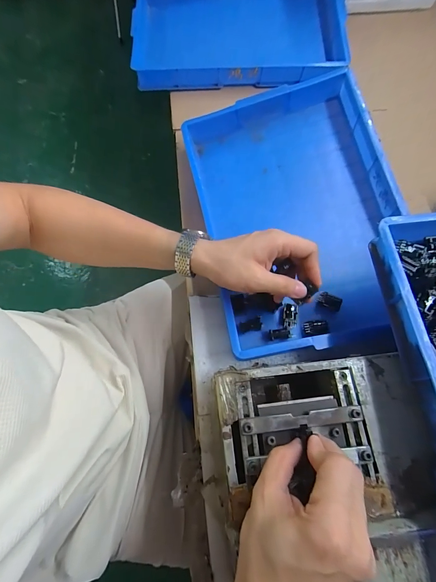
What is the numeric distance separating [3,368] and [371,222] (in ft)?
1.63

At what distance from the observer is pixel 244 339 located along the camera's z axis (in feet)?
1.27

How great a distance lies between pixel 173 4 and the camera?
65.5 centimetres

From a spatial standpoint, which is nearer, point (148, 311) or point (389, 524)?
point (389, 524)

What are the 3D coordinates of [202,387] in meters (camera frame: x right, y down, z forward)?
(-0.021, 0.128, 0.373)

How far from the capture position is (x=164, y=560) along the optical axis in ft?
1.39

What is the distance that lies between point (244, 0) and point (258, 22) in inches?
2.04

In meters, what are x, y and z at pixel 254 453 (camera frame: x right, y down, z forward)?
(0.035, 0.158, 0.271)

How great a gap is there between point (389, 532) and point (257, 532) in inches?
4.95

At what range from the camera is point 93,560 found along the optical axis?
33.8cm

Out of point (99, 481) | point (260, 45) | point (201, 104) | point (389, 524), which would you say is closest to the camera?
point (389, 524)

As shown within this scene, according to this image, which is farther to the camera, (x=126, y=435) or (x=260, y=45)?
(x=260, y=45)

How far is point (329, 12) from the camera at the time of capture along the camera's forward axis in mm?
534

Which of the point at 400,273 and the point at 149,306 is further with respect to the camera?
the point at 149,306

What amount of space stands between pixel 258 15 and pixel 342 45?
0.26 m

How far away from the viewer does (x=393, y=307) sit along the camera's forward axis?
29.7 cm

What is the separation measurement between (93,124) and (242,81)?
1.47 meters

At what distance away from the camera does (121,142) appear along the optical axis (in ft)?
5.54

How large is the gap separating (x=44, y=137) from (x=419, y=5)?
5.720 ft

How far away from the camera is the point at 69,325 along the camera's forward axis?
400 millimetres

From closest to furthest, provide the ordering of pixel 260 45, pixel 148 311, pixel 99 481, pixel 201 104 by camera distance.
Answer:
pixel 99 481 → pixel 148 311 → pixel 201 104 → pixel 260 45

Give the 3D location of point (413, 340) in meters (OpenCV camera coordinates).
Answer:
(0.192, 0.049, 0.274)

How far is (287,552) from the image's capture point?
0.18m
